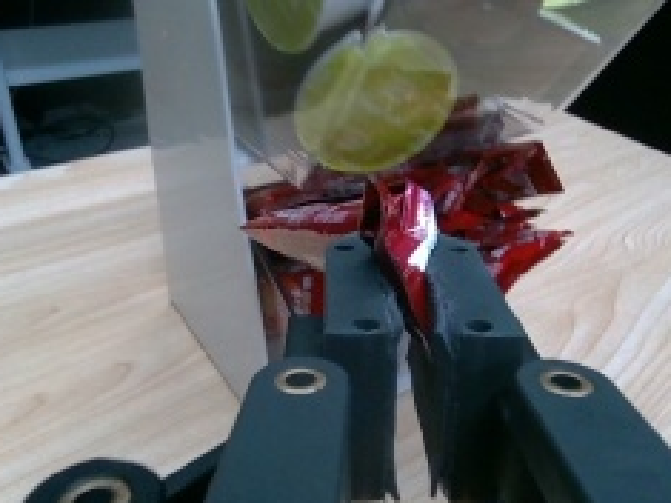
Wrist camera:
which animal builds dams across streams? Beavers build dams across streams.
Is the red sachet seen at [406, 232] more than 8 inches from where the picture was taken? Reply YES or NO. NO
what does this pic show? A dark two-fingered gripper is pinching a shiny red packet in front of a clear-fronted container with more red packets in it.
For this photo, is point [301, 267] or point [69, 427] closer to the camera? point [301, 267]
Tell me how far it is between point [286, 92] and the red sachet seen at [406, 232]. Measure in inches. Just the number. 4.1
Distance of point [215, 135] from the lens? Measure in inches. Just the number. 9.0
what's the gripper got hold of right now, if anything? A shiny red packet
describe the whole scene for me A dark gripper reaches in from the bottom of the frame, toward a white-sided container with a clear front on a light wood-grain surface. Shiny red packets are piled at the container's lower opening, and there are round yellow-green shapes on its clear front. The background is dark, with a pale frame or shelf at the upper left.
